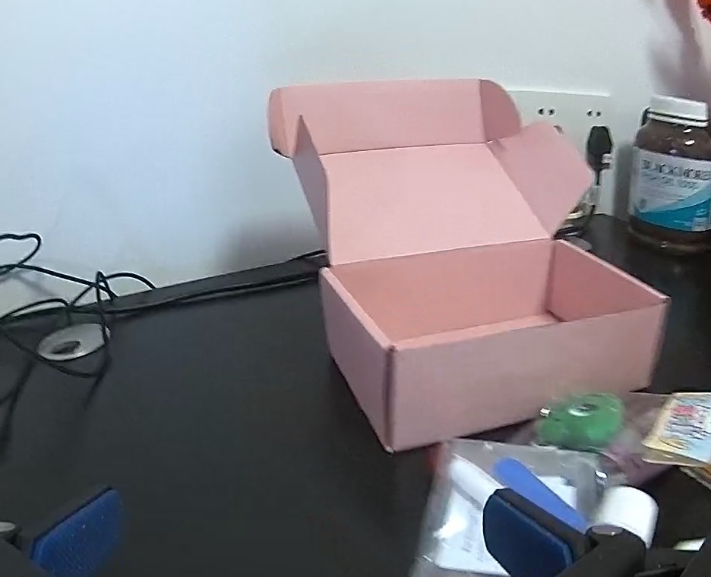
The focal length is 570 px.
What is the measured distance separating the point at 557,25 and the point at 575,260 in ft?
1.32

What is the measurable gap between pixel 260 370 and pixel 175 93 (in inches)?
11.06

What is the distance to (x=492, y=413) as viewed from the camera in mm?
276

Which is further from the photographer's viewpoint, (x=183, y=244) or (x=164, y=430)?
(x=183, y=244)

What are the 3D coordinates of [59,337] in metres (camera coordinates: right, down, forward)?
(-0.230, 0.034, 0.401)

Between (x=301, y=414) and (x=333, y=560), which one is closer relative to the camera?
(x=333, y=560)

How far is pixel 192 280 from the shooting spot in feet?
1.74

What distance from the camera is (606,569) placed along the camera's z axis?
0.249 ft

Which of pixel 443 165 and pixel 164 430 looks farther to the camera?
pixel 443 165

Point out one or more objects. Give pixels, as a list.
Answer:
- clear packet (456, 525)

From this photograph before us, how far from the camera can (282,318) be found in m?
0.42

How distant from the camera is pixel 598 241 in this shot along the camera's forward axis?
589mm

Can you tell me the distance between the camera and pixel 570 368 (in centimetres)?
28.1

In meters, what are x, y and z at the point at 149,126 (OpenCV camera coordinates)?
(-0.181, -0.151, 0.476)

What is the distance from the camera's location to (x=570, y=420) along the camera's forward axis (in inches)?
9.59

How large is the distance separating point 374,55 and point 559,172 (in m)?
0.24

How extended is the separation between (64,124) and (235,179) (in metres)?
0.17

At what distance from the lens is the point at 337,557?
20.7 cm
